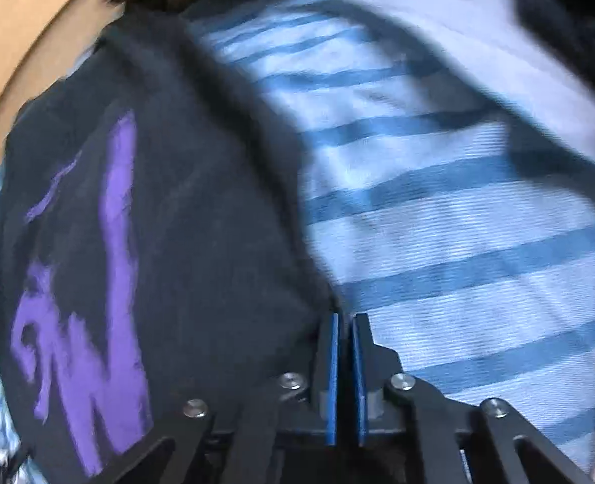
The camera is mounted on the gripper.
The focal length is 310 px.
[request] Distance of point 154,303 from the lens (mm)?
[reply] 143 mm
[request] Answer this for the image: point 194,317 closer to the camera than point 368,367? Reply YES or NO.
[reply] NO
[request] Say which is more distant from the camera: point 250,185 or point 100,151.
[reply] Point 100,151
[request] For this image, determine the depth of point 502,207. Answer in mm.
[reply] 124 mm
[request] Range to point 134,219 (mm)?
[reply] 163 mm
